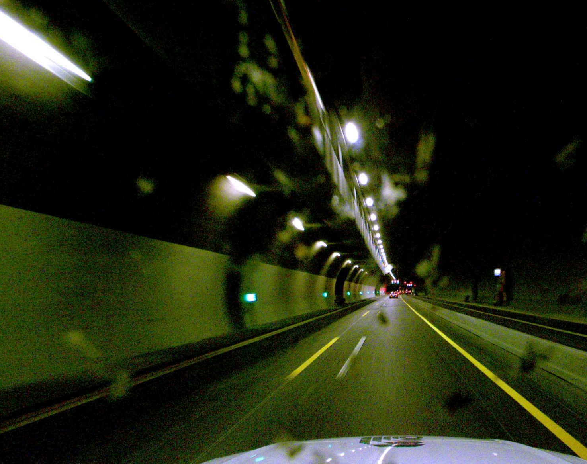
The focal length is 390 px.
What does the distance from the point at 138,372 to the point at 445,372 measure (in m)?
5.86

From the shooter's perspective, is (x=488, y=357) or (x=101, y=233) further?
(x=101, y=233)

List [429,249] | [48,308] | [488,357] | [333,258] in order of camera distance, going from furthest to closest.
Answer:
[429,249] → [333,258] → [48,308] → [488,357]

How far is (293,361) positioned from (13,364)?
4.71 meters

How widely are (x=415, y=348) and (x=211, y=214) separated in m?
7.86

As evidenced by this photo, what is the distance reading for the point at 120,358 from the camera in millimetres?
9820

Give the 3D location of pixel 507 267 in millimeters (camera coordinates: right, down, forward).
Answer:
(18112, 2682, 29818)

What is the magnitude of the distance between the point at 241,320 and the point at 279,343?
5.55 m

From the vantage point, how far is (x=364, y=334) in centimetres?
1336

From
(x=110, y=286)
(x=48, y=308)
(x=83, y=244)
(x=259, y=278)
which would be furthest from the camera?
(x=259, y=278)

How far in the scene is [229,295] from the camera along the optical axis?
1645cm

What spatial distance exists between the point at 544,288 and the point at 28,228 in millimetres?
25682

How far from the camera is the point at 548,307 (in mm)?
21170

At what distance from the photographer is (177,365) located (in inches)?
346

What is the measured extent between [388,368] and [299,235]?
51.5 feet

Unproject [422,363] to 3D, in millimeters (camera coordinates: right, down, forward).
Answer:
(2634, 2646, 7366)

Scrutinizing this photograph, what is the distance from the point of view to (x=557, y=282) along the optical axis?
20577 millimetres

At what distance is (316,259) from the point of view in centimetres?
3002

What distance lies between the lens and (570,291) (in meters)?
18.7

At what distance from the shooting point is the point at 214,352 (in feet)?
34.6

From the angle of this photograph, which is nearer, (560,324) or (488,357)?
(488,357)

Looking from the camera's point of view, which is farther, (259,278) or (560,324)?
(259,278)

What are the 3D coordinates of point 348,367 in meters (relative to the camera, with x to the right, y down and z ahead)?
(1.07, 2.63, 7.37)
